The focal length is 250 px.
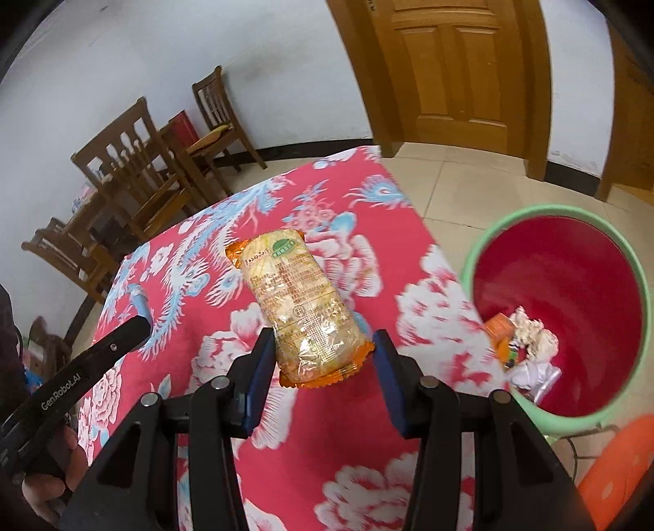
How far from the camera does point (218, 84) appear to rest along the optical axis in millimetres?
1258

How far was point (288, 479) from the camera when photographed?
0.125 meters

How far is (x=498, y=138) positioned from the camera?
101.2 centimetres

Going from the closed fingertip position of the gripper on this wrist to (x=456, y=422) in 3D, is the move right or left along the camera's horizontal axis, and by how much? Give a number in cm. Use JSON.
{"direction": "right", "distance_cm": 3.6}

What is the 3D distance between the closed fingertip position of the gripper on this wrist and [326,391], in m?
0.058

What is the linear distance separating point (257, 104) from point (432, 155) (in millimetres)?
1210

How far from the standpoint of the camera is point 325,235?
0.856 ft

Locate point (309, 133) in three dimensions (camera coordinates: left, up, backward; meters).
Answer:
(0.103, 0.911, -1.489)

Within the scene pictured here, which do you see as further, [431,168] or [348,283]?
[431,168]

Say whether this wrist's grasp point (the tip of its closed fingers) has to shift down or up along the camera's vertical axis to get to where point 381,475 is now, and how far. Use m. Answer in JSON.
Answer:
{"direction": "down", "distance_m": 0.089}

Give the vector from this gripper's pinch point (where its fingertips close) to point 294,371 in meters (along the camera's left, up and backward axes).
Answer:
(0.015, -0.010, 0.021)

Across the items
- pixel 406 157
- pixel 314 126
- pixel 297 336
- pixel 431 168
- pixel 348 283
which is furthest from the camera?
pixel 314 126

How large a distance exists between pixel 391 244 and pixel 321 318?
134mm

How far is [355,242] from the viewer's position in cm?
24.0

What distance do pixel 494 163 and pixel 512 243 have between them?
3.908 feet

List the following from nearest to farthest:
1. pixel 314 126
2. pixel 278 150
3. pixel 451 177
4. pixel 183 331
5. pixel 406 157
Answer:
pixel 183 331, pixel 451 177, pixel 406 157, pixel 314 126, pixel 278 150

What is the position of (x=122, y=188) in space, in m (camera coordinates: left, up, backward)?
(0.892, 0.363, -0.796)

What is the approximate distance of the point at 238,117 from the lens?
5.226ft

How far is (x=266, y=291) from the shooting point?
0.417 feet

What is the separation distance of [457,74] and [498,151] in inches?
19.64

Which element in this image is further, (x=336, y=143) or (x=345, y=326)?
(x=336, y=143)

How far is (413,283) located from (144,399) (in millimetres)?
189

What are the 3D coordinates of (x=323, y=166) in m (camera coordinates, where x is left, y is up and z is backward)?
(0.002, 0.160, -0.363)

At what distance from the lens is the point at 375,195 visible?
0.278 metres

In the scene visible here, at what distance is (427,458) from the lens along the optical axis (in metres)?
0.044

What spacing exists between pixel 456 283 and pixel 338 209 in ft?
0.519

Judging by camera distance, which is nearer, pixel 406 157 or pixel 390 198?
pixel 390 198
